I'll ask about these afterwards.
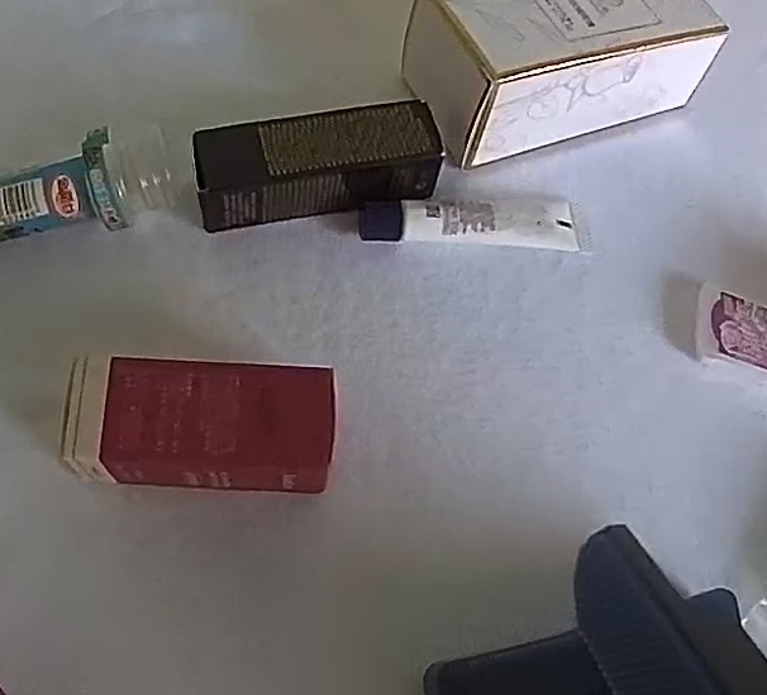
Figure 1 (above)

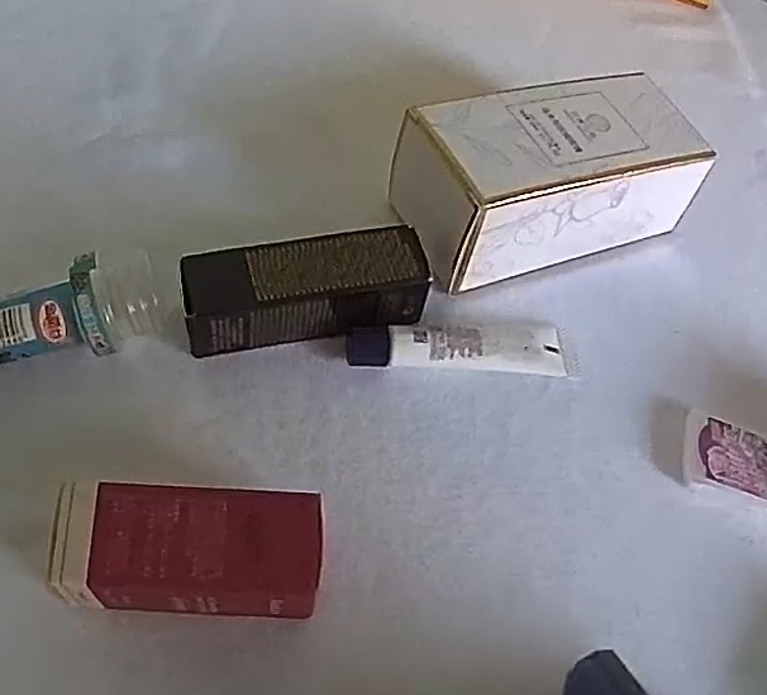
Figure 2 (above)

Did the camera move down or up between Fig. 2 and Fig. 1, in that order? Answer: Down.
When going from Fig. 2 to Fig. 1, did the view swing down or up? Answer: Down.
